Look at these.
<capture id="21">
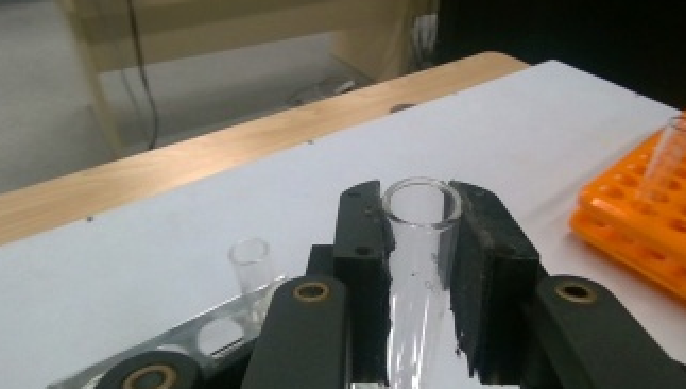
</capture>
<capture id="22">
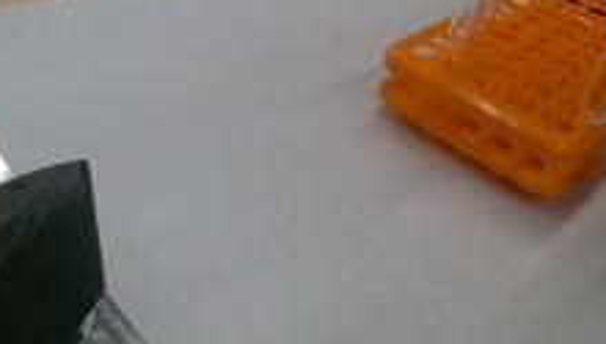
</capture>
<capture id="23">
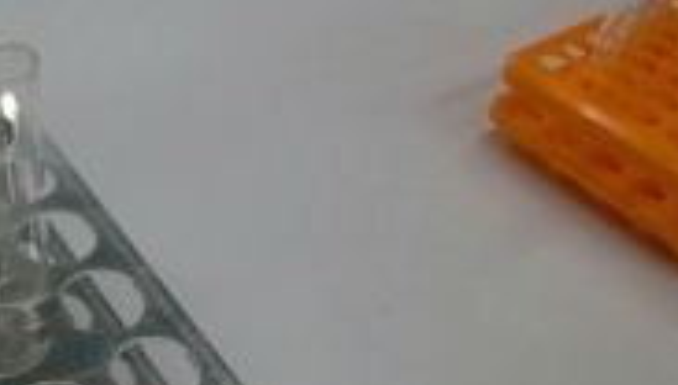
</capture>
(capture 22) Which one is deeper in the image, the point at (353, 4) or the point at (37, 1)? The point at (353, 4).
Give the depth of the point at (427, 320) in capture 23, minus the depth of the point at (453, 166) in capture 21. -12.4 centimeters.
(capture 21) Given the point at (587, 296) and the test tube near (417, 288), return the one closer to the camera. The point at (587, 296).
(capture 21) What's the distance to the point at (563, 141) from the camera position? 46.2 centimeters.
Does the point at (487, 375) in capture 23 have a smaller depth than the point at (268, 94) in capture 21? Yep.
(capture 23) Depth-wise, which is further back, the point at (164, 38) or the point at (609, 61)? The point at (164, 38).
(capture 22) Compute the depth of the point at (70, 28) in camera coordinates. 40.5 centimeters.
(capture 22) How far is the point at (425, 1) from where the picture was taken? 52.8 centimeters.
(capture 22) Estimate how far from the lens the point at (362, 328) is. 25.3 centimeters.
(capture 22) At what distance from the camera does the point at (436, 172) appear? 34.3 centimeters.
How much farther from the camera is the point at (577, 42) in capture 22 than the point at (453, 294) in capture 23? 8.2 centimeters.
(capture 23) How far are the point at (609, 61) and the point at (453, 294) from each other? 12.6 centimeters.
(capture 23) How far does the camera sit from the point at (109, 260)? 19.0 centimeters.
